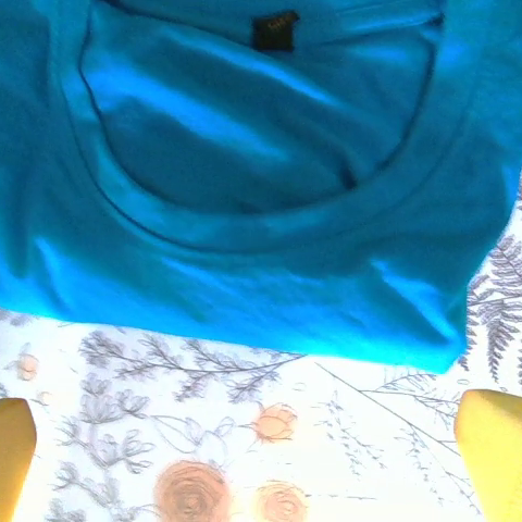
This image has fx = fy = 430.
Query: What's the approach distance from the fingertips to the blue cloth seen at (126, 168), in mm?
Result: 103 mm
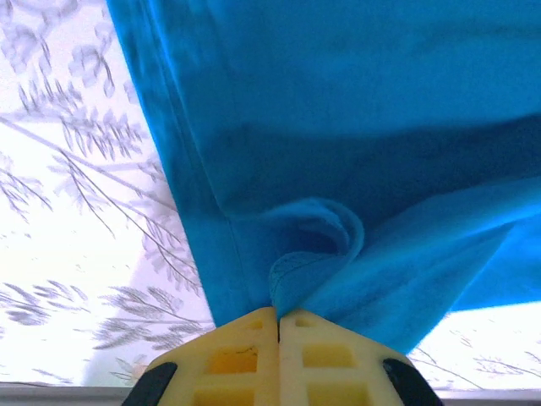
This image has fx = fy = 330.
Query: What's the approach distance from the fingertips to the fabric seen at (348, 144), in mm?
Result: 64 mm
